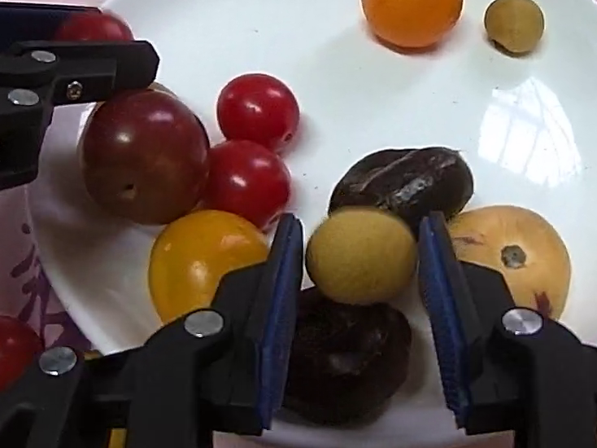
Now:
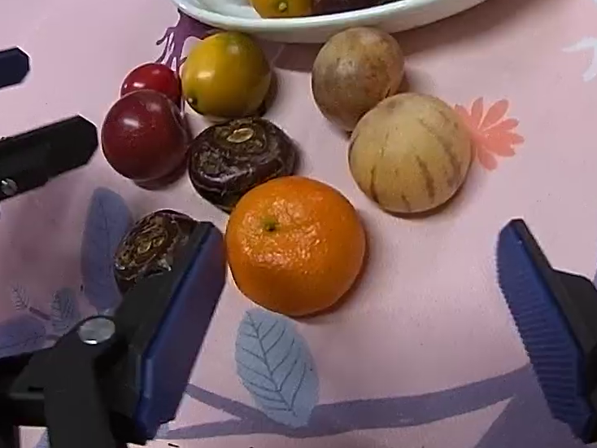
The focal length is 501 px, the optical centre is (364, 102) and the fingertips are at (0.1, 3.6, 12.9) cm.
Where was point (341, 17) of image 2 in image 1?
[301, 436]
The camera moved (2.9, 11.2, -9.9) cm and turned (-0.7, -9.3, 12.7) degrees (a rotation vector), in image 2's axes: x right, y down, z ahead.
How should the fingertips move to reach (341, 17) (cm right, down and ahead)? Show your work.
In image 1: (301, 436)
Lens distortion: too large to triangulate
Estimated depth ≈ 19.6 cm
Right of the camera = (x - centre x) * depth / focal length = (341 - 364) * 19.6 / 501 = -0.9 cm
Down from the camera = (y - centre y) * depth / focal length = (17 - 102) * 19.6 / 501 = -3.3 cm
Offset = (right, down, depth) - fingertips = (-0.9, -3.3, 19.6) - (0.1, 3.6, 12.9) = (-1.0, -6.9, 6.7) cm
If I closed now, would that point be between the fingertips? no
